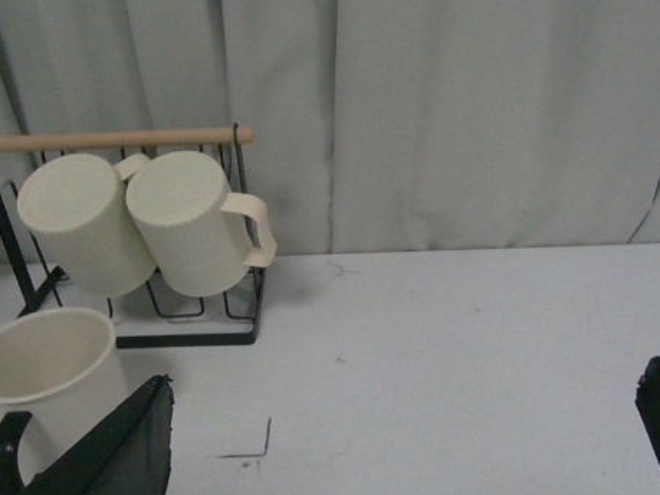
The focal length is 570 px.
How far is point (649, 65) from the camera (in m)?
0.50
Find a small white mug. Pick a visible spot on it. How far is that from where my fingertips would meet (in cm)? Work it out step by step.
Where the fingertips would meet: at (380, 379), depth ≈ 10.0 cm
Small white mug: at (71, 206), depth ≈ 41.0 cm
Ahead = object depth − fingertip depth = 41.0 − 10.0 = 31.0 cm
Right of the fingertips ≈ -19.8 cm
Down from the fingertips ≈ -5.4 cm
Total distance = √(ahead² + right² + down²) = √(31.0² + (-19.8)² + (-5.4)²) = 37.2 cm
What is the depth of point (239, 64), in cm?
48.4
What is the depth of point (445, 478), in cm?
38.5
